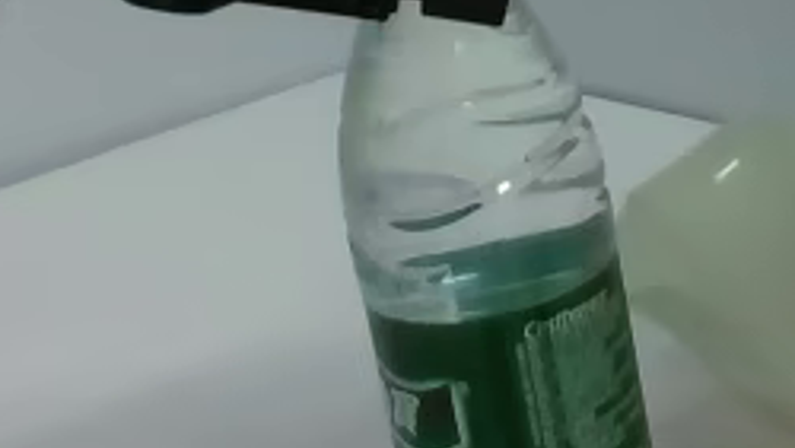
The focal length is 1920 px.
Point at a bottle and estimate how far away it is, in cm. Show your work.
Location: (507, 370)
Edges: (375, 336), (623, 297)
Apparent size = sqrt((623 - 375)^2 + (336 - 297)^2) = 251 px
Actual size ≈ 5.7 cm
Depth = focal length * actual size / apparent size = 1920 * 5.7 / 251 = 43.6 cm
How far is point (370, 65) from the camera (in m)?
0.421
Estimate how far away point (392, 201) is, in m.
0.418
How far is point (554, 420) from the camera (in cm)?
42.4
